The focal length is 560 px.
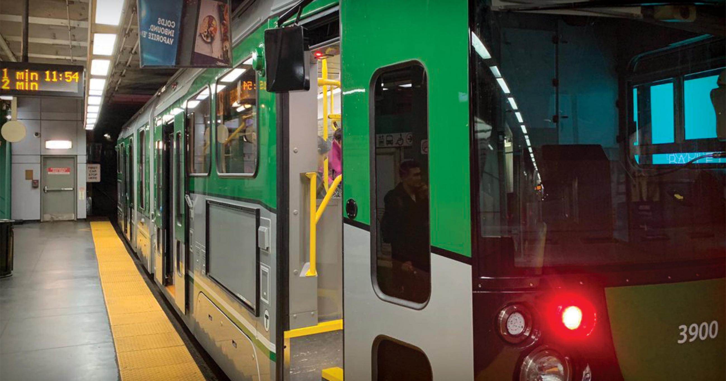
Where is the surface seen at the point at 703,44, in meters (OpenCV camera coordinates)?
(1.27, -0.55, 2.09)

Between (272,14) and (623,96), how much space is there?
200 centimetres

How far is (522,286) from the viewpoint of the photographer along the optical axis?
186cm

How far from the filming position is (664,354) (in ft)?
6.37

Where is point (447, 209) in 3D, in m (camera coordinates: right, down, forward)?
(0.29, 0.07, 1.96)

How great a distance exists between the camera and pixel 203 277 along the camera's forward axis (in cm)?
491

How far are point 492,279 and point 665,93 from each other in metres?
1.05

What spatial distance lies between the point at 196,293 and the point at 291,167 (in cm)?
266

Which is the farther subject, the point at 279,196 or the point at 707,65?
the point at 279,196

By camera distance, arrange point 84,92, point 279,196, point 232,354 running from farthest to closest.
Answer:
point 84,92 → point 232,354 → point 279,196

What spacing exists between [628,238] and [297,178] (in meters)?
1.75

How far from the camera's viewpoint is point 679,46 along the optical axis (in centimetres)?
208

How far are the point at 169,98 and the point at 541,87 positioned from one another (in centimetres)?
572

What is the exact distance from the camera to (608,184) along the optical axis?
2012 millimetres

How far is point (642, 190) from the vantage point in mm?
2031

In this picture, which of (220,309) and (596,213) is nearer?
(596,213)

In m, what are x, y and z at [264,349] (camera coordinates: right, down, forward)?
(-0.58, 0.94, 3.32)

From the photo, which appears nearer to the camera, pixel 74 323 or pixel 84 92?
pixel 74 323

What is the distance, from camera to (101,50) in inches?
304

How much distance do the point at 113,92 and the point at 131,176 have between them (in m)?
3.17

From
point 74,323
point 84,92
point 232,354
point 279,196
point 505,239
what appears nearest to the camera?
point 505,239

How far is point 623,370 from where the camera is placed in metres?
1.90

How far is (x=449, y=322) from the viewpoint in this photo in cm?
196
